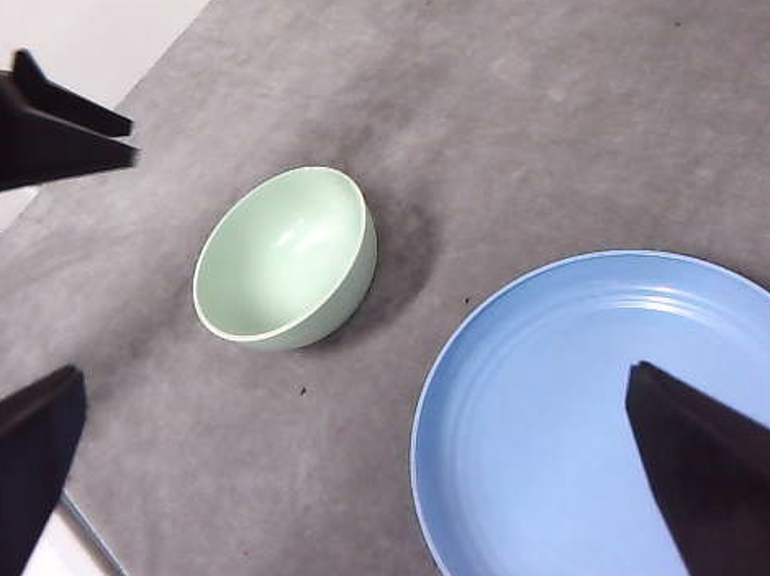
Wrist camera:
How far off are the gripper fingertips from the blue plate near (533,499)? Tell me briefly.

About 278 mm.

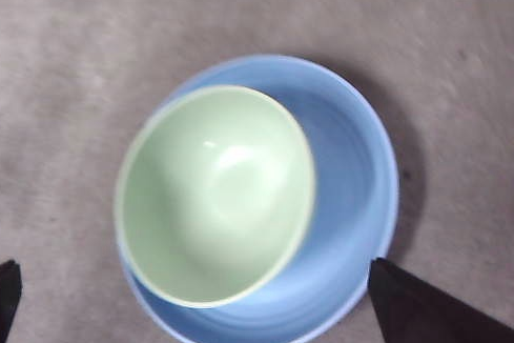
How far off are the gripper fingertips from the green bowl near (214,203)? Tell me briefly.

About 225 mm.

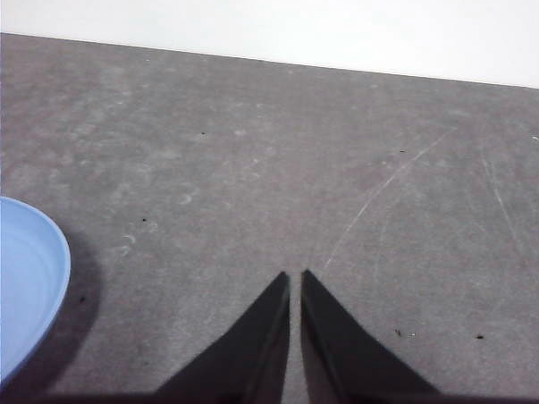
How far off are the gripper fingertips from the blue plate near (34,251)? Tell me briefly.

About 219 mm.

